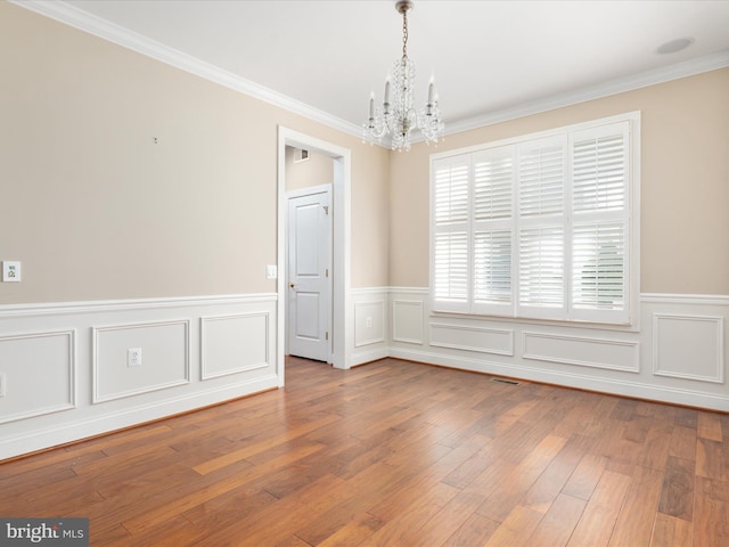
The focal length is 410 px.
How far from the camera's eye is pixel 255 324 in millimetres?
3949

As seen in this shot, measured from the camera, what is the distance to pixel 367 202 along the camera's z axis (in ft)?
17.2

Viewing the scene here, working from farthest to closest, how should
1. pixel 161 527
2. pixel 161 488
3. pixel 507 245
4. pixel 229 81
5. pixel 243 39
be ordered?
pixel 507 245
pixel 229 81
pixel 243 39
pixel 161 488
pixel 161 527

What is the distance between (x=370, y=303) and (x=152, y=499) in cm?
351

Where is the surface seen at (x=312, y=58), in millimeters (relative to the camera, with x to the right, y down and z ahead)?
(-428, -1774, 3398)

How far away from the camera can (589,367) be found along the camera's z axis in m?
4.04

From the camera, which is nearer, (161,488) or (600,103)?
(161,488)

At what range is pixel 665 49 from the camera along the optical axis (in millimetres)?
3268

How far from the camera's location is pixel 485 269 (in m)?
4.68

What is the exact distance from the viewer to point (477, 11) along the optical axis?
2.79 metres

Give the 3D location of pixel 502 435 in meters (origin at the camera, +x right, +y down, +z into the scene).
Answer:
(0.99, 1.16, 2.94)

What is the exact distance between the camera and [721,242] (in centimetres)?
339

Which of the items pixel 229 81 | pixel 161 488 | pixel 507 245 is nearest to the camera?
pixel 161 488

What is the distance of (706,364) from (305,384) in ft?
11.8

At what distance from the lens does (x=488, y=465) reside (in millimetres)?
2490

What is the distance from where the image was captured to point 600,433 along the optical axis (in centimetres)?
298

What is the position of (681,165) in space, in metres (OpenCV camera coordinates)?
(2.74, -0.93, 3.55)

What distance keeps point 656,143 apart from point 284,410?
13.2 ft

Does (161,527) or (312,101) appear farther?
(312,101)

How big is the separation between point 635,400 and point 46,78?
207 inches

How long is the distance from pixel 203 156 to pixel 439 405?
117 inches

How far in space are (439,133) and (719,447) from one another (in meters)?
3.94

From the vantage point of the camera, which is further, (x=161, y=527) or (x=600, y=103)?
(x=600, y=103)
